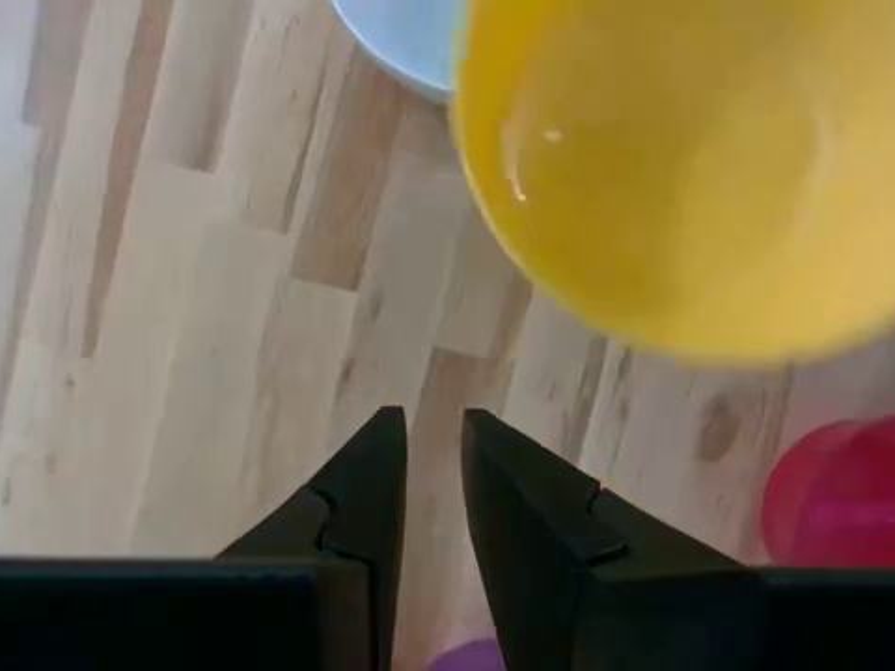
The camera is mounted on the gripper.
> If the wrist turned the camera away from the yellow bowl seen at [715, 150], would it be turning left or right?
left
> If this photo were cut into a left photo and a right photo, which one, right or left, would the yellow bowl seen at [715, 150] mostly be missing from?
left
